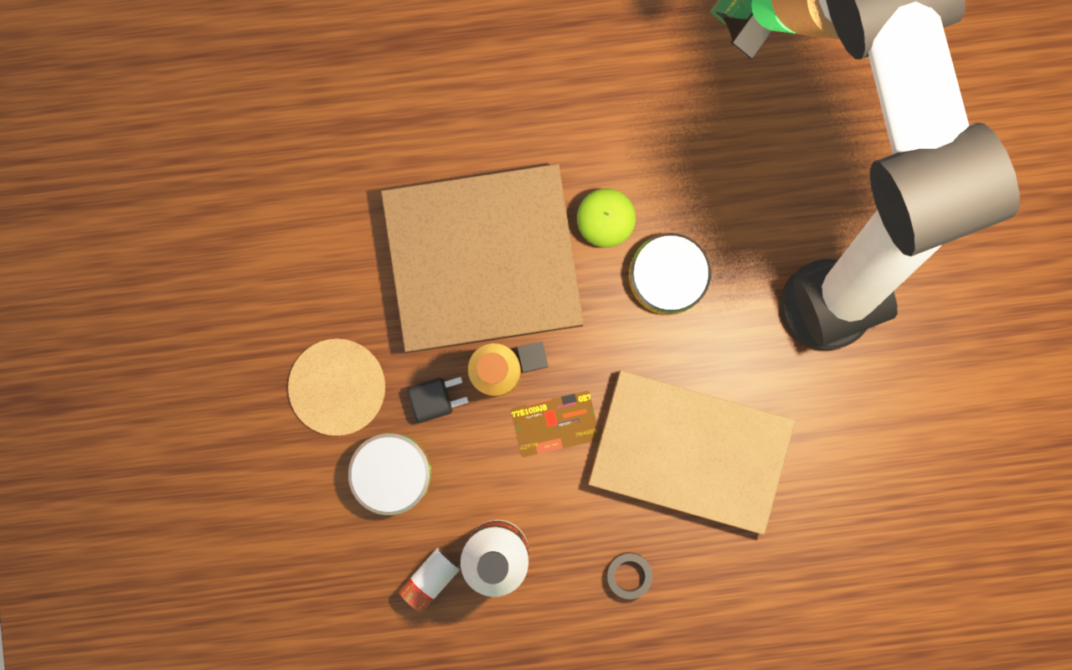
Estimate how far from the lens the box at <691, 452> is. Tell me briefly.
About 1.49 m from the camera.
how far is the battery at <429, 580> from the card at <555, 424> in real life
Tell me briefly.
Estimated: 0.21 m.
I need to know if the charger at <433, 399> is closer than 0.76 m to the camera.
No
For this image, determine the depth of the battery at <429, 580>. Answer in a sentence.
It's roughly 1.48 m from the lens.
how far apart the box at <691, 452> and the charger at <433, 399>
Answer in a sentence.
They're about 0.28 m apart.
